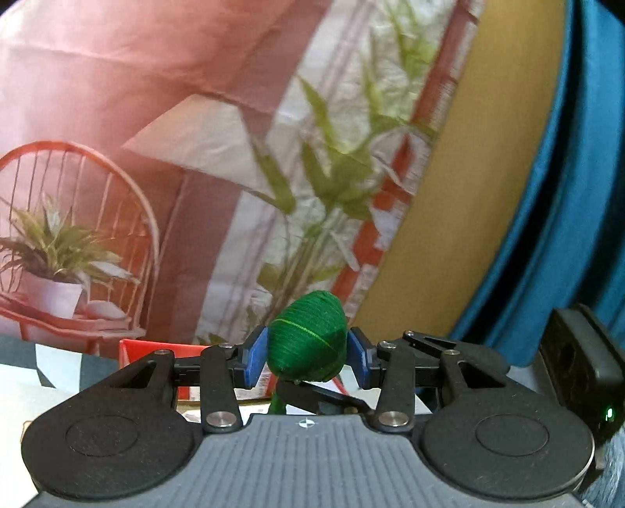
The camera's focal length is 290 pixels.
In the actual world, the printed backdrop at (x=218, y=117) is how far from the spot at (x=308, y=338) in centimetres? Reply in plain English.
They're about 40.7 centimetres apart.
Work out how far the point at (x=349, y=18) is from the camera's viewpoint. [centimetres] Reply in plain English.
I'd estimate 39.9 centimetres.
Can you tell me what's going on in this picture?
A black and grey gripper with blue pads holds a rounded green object in front of a printed backdrop showing a chair and leafy plants, with a blue curtain to the right.
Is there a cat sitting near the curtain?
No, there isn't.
Tell me how far into the scene the printed backdrop at (x=218, y=117) sits, measured from the camera. [centimetres] Reply in plain English.
Roughly 40.9 centimetres.
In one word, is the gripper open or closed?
Closed
what depth is the point at (x=225, y=363) at
[centimetres] Reply in plain English.
8.9 centimetres from the camera.
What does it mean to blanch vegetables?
Boil briefly, then cool in ice water.
